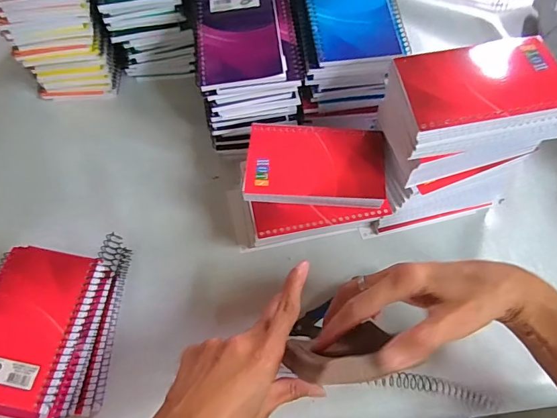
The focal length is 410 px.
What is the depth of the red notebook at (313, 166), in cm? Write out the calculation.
Edge pixels: (245, 163), (385, 170)
Physical span ≈ 13.4 cm
Apparent span = √((385 - 245)² + (170 - 163)²) = 140 px
Distance = focal length × physical span / apparent span = 410 × 13.4 / 140 = 39.2 cm
